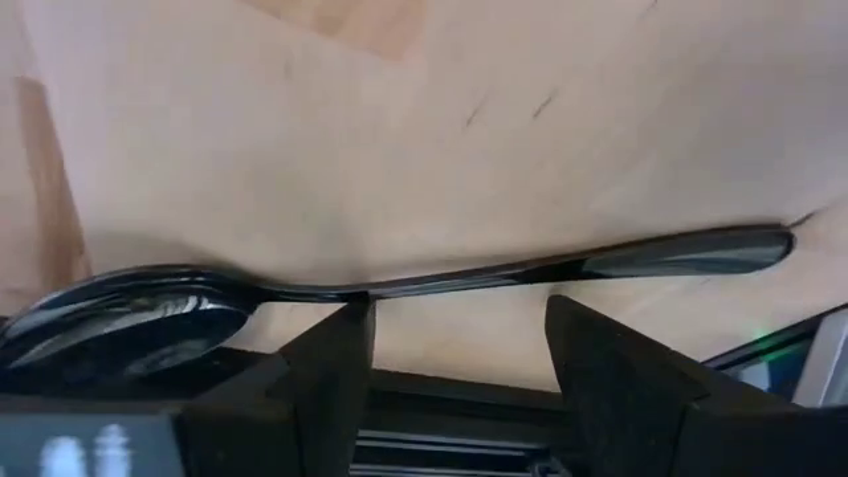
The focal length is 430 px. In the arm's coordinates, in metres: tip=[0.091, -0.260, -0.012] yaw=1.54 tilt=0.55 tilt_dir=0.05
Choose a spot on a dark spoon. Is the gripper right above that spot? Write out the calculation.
Dark spoon: at (398, 285)
Going straight down, the gripper lands at: (466, 312)
Offset right in the picture ≈ -0.016 m
Offset up in the picture ≈ 0.015 m
Picture right, in the arm's axes = (cos(yaw), sin(yaw)) = (cos(1.54), sin(1.54)) = (0.031, 1.000)
Picture up, in the arm's axes = (-sin(yaw), cos(yaw)) = (-1.000, 0.031)
Move = offset right × picture right + offset up × picture up = -0.016 × (0.031, 1.000) + 0.015 × (-1.000, 0.031) = (-0.015, -0.016) m
Target = tip + move = (0.091, -0.260) + (-0.015, -0.016) = (0.076, -0.276) m
Length of the move = √((-0.015)² + (-0.016)²) = 0.022 m
Lined up (within 0.02 m)? 0.022 ≥ 0.02, so no
